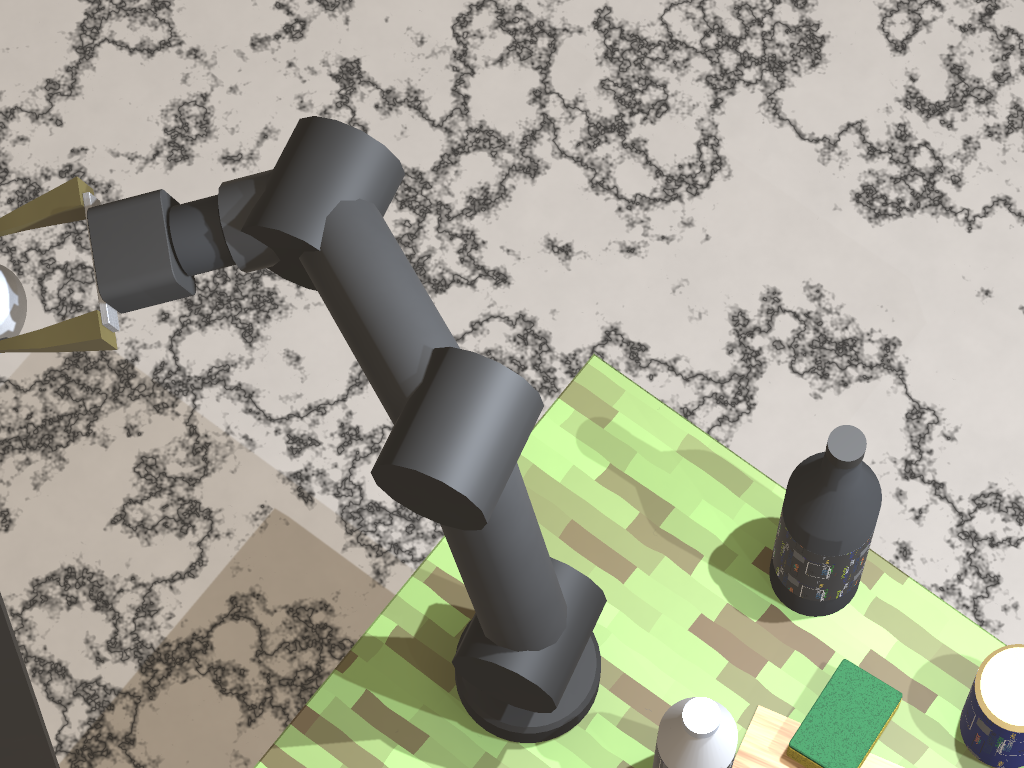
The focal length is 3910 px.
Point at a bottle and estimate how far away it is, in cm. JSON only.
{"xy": [826, 527], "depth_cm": 306.8}
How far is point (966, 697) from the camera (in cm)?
322.5
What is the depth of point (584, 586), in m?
3.100
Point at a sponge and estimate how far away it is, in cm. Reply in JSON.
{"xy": [844, 720], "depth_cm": 318.1}
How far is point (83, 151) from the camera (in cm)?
444.1
